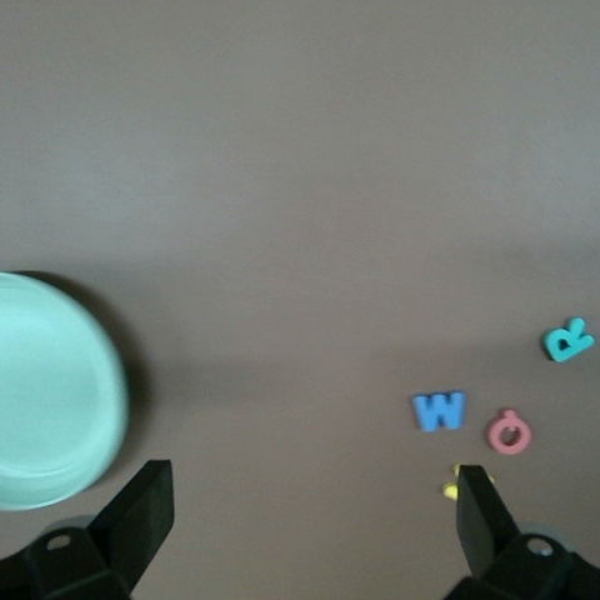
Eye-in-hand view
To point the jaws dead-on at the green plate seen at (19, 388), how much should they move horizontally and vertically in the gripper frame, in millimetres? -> Shift 264 mm left and 28 mm down.
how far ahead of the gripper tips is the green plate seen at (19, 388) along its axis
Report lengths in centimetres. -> It's 23.6 cm.
